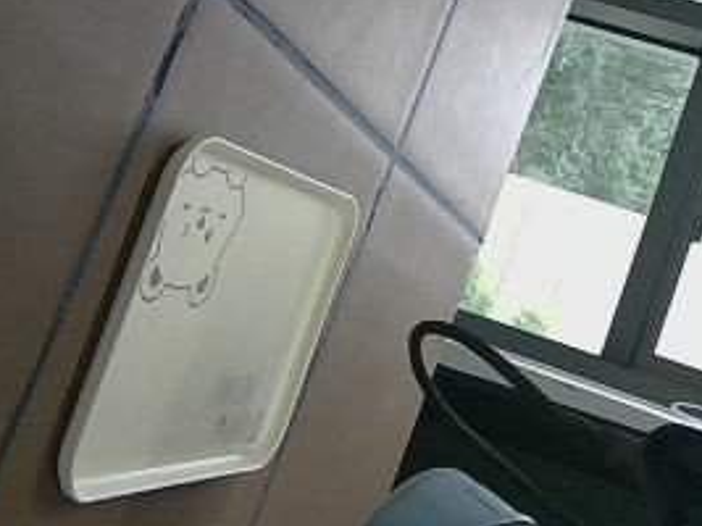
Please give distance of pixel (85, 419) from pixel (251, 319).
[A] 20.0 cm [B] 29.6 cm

[A] 20.0 cm

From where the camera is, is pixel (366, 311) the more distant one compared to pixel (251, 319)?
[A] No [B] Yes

[B] Yes

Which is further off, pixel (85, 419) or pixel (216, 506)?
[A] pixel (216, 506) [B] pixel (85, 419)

[A] pixel (216, 506)

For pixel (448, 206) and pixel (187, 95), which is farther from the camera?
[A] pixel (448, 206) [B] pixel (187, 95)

[A] pixel (448, 206)

